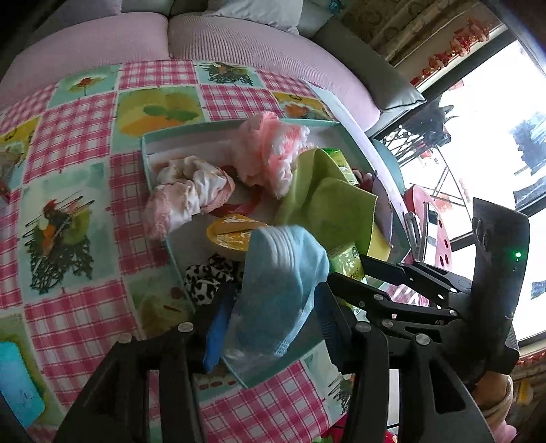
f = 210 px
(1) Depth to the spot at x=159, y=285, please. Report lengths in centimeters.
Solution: 14.8 cm
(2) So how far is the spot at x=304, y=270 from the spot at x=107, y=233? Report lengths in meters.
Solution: 0.160 m
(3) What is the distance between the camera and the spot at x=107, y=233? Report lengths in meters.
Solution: 0.137 m
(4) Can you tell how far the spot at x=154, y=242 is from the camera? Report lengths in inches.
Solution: 6.2 in
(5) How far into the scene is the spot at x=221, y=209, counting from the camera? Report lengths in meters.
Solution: 0.177 m
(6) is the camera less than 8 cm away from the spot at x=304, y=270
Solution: no
